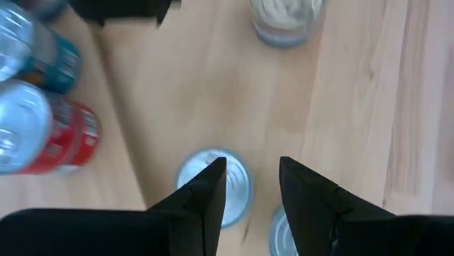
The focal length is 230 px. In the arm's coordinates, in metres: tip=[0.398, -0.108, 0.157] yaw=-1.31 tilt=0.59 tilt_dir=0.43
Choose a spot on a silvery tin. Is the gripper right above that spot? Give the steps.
Silvery tin: pixel (237, 188)
Going straight down, the gripper lands at: (255, 178)
Error right in the image ≈ -0.017 m
Error up in the image ≈ -0.010 m
Image right, in the arm's axes = (cos(yaw), sin(yaw)) = (cos(-1.31), sin(-1.31)) = (0.258, -0.966)
Image up, in the arm's axes = (-sin(yaw), cos(yaw)) = (0.966, 0.258)
Move = error right · image right + error up · image up = -0.017 · (0.258, -0.966) + (-0.010) · (0.966, 0.258) = (-0.014, 0.014) m
Target = tip + move = (0.398, -0.108) + (-0.014, 0.014) = (0.384, -0.094) m
Length of the move = √((-0.014)² + 0.014²) = 0.01980 m
Lined up (within 0.02 m)? 0.01980 < 0.02, so yes
